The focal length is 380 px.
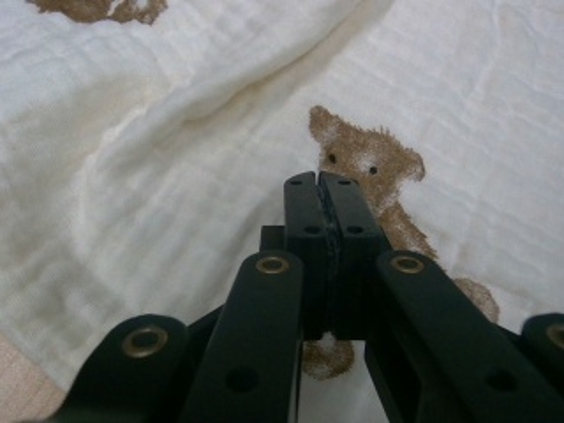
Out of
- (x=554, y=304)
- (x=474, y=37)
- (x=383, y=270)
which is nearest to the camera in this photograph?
(x=383, y=270)

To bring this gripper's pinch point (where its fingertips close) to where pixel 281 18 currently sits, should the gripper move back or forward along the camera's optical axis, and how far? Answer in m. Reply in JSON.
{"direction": "forward", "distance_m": 0.024}

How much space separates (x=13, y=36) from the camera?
4.48 inches

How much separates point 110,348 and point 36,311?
43 mm

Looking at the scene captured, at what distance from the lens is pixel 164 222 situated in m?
0.110

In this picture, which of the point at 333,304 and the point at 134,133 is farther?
the point at 134,133

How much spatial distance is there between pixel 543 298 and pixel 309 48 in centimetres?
10.9

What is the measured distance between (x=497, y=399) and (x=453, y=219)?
7.8 cm

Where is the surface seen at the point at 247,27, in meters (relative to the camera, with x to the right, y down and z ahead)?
(-0.012, -0.064, 0.133)

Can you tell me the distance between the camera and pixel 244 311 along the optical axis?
0.205 ft

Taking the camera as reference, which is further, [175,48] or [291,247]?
[175,48]

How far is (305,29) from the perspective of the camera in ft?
0.441

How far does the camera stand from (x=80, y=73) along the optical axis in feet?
0.344

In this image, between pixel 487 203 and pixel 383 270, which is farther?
pixel 487 203

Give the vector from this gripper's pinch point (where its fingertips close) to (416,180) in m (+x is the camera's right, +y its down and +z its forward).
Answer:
(0.030, -0.012, 0.008)

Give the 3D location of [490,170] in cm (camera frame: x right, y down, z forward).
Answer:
(6.8, -1.3, 12.2)

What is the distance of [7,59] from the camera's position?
0.107 m

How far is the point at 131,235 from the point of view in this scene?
10.9cm

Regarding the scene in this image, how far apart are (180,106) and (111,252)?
0.158 ft

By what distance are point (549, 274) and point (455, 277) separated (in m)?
0.030

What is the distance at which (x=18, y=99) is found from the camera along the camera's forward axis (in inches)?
3.89

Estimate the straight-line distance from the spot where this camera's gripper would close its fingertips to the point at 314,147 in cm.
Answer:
2.4

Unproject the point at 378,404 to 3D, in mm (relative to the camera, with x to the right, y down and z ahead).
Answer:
(25, 50, 99)

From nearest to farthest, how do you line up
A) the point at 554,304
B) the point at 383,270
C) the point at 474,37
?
the point at 383,270, the point at 554,304, the point at 474,37

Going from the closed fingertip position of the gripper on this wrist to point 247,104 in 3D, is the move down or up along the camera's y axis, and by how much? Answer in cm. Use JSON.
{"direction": "up", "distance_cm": 3.6}

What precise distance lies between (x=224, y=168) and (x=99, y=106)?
0.124 ft

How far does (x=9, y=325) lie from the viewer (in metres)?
0.098
